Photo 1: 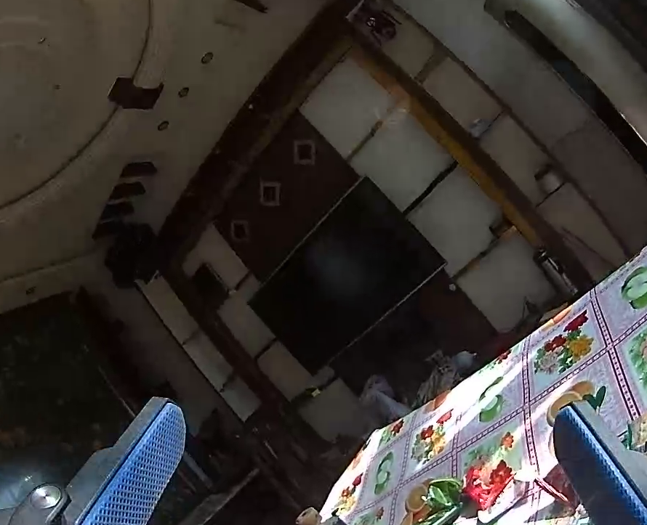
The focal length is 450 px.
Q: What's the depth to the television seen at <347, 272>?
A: Estimated at 2.85 m.
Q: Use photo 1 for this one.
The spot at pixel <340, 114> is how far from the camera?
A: Somewhere near 2.77 m.
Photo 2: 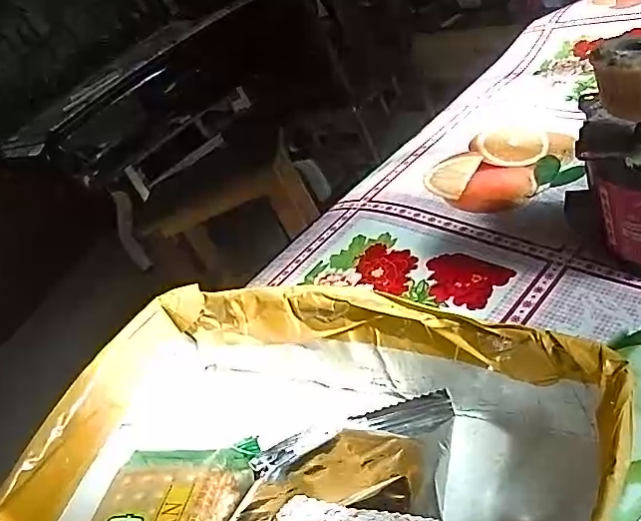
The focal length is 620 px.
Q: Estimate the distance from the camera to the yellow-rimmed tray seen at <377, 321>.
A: I'd estimate 0.21 m.
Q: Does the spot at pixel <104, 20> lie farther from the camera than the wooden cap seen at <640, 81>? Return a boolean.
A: true
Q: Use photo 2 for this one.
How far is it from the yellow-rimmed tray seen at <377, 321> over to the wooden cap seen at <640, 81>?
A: The distance is about 0.12 m.
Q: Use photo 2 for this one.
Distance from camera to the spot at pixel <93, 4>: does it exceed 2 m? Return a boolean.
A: true
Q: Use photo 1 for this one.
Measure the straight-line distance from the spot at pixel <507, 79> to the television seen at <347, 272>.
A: It comes to 1.53 m.
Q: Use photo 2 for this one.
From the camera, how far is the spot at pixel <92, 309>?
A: Roughly 2.33 m.
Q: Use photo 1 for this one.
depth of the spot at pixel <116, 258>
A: The depth is 3.72 m.
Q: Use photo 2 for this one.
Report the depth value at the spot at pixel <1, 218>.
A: The camera is 2.60 m from the spot at pixel <1, 218>.
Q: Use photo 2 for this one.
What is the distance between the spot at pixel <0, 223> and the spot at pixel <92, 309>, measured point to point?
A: Roughly 0.75 m.
